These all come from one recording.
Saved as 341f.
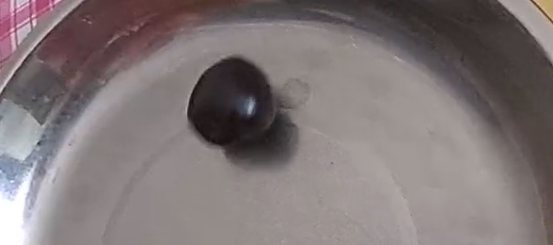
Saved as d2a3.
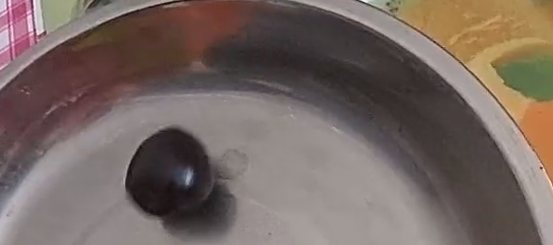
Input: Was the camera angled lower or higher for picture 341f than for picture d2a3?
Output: lower
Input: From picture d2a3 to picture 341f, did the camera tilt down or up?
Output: down
